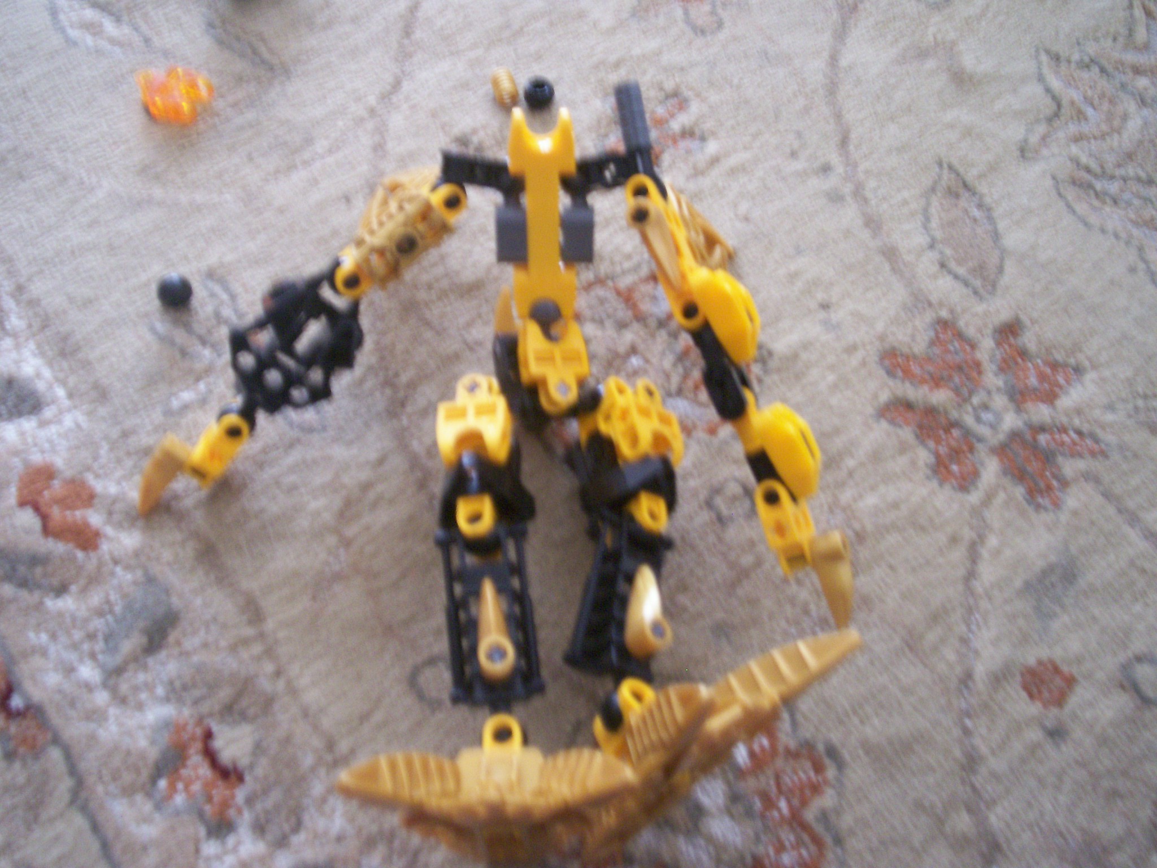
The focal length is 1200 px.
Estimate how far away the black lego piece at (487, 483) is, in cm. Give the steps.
Endpoints: (480, 455), (480, 551)
Physical size ≈ 2.3 cm
Size in the image = 551 - 455 = 96 px
Distance = focal length * physical size / size in the image = 1200 * 2.3 / 96 = 28.8 cm
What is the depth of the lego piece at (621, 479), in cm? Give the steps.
Endpoints: (571, 469), (674, 469)
Physical size ≈ 2.4 cm
Size in the image = 674 - 571 = 103 px
Distance = focal length * physical size / size in the image = 1200 * 2.4 / 103 = 28.0 cm
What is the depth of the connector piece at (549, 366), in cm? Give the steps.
Endpoints: (558, 319), (558, 415)
Physical size ≈ 2.5 cm
Size in the image = 415 - 319 = 96 px
Distance = focal length * physical size / size in the image = 1200 * 2.5 / 96 = 31.2 cm
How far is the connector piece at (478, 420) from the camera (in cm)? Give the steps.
Endpoints: (485, 375), (485, 458)
Physical size ≈ 2.1 cm
Size in the image = 458 - 375 = 83 px
Distance = focal length * physical size / size in the image = 1200 * 2.1 / 83 = 30.4 cm
